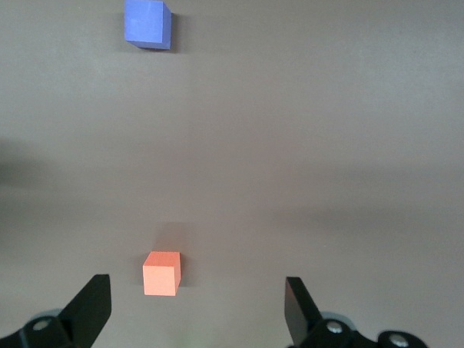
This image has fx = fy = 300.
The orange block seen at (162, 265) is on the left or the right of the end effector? left
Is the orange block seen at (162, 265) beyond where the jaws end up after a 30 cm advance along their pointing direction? yep
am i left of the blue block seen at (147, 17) nope
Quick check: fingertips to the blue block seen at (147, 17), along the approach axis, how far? around 319 mm
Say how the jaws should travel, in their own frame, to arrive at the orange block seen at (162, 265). 95 mm left; 159 mm down; 385 mm forward
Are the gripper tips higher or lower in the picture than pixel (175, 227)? lower
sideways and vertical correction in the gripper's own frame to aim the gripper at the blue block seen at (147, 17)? 97 mm left; 263 mm up
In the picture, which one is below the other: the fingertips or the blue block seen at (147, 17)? the fingertips
